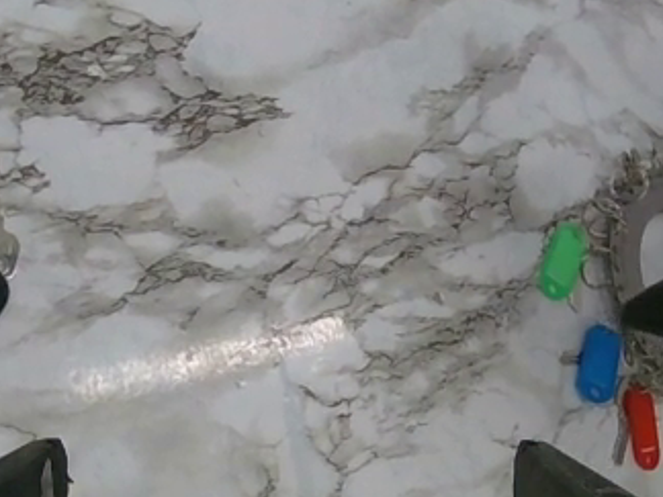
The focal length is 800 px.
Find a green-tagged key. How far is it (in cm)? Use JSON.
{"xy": [567, 248], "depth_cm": 45.5}
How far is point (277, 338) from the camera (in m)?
0.366
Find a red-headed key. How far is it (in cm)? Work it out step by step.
Location: (639, 405)
Edges: (635, 386), (652, 468)
Span in the image = √((652 − 635)² + (468 − 386)²) = 84 px
Actual span ≈ 4.8 cm
Depth = focal length × actual span ÷ span in the image = 800 × 4.8 ÷ 84 = 45.7 cm
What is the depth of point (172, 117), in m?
0.359
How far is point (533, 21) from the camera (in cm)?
48.1
